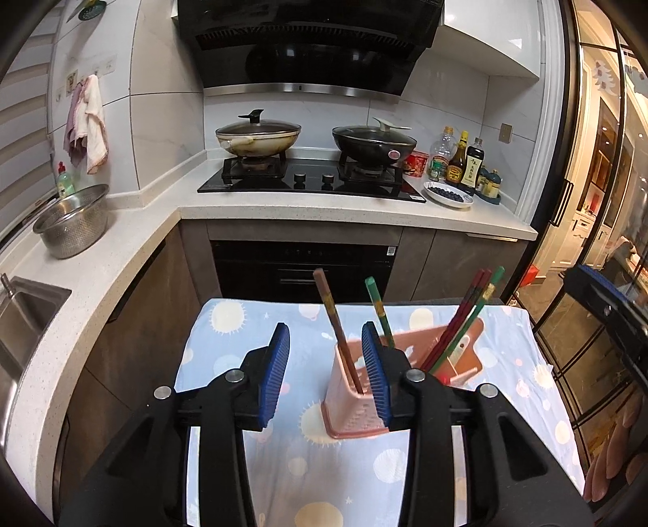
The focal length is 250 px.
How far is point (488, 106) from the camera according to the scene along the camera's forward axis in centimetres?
92.4

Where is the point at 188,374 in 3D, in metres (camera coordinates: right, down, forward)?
(-0.200, 0.164, 0.301)

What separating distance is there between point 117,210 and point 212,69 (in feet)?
2.244

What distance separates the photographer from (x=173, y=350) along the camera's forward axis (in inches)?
24.04

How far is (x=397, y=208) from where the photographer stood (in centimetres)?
70.5

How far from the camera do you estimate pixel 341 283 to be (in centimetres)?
84.7

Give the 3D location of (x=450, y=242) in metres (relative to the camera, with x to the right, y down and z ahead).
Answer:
(0.427, -0.070, 0.766)

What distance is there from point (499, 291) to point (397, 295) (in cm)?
55.0

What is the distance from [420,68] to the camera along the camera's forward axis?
0.861 m

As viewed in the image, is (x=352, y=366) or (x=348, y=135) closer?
(x=352, y=366)

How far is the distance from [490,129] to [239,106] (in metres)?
1.269

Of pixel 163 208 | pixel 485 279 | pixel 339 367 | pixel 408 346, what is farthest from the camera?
pixel 163 208

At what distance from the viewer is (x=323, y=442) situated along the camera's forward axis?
0.252 metres

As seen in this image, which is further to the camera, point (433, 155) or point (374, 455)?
point (433, 155)

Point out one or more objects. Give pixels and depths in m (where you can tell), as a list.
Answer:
- green chopstick (379, 308): 0.200 m
- perforated steel colander (73, 223)
- black lidded wok (375, 142): 0.720 m
- beige lidded wok (257, 138): 0.710 m
- pink perforated plastic utensil holder (348, 401): 0.188 m
- speckled white kitchen counter (324, 203): 0.685 m

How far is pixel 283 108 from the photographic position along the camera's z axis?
973 millimetres

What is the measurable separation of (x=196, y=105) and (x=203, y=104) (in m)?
0.084

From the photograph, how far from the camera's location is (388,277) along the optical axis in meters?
0.845
